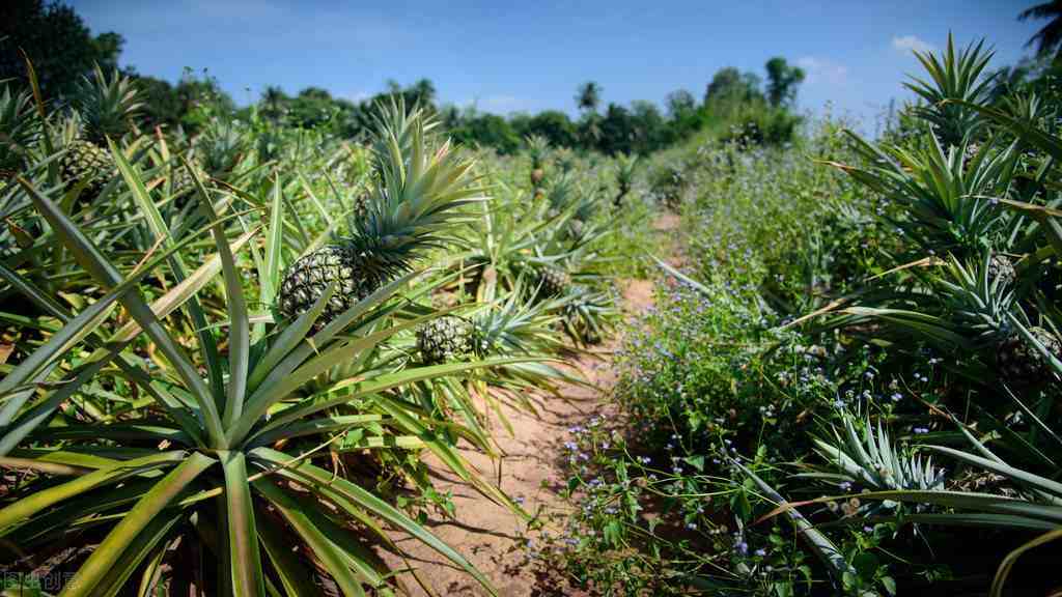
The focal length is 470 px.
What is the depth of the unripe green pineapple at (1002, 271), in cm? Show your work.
Opposite edges: (1003, 255), (1003, 284)
Physical size ~ 14.8 cm
Size in pixels = 284 - 255 = 29 px
Distance = focal length * physical size / size in pixels = 470 * 14.8 / 29 = 239.9 cm
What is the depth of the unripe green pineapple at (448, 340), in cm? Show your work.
Opposite edges: (416, 339), (474, 339)
Physical size ~ 30.5 cm
Size in pixels = 474 - 416 = 58 px
Distance = focal length * physical size / size in pixels = 470 * 30.5 / 58 = 247.2 cm
